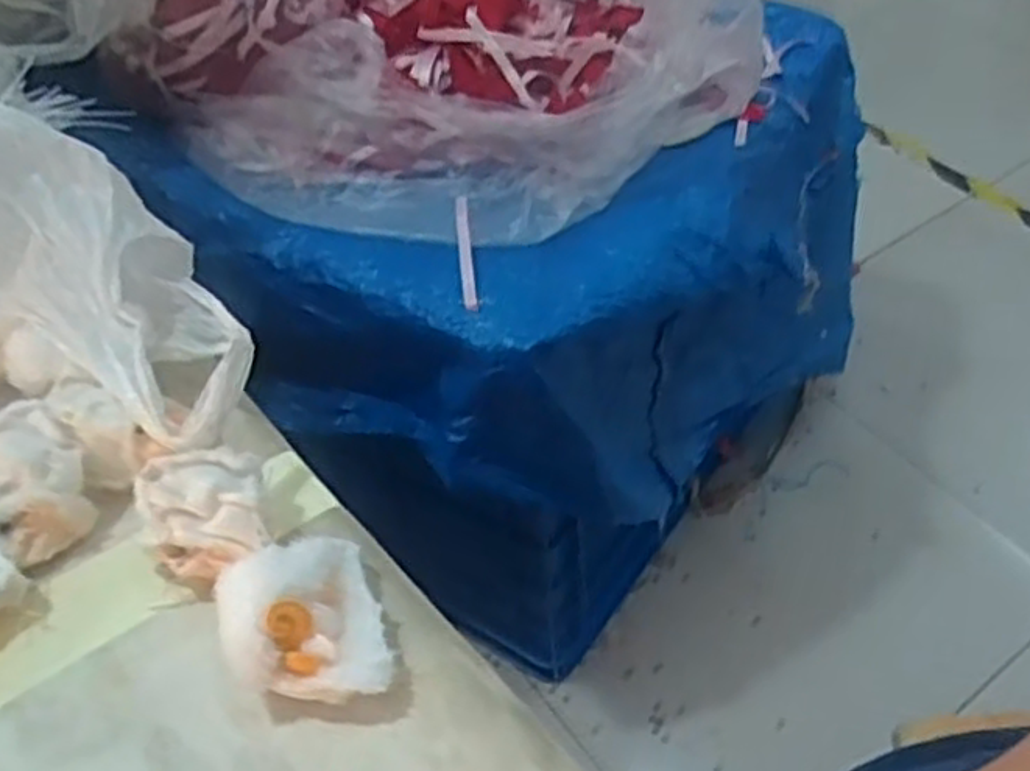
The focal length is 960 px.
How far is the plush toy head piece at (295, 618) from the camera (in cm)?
35.6
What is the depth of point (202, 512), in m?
0.37
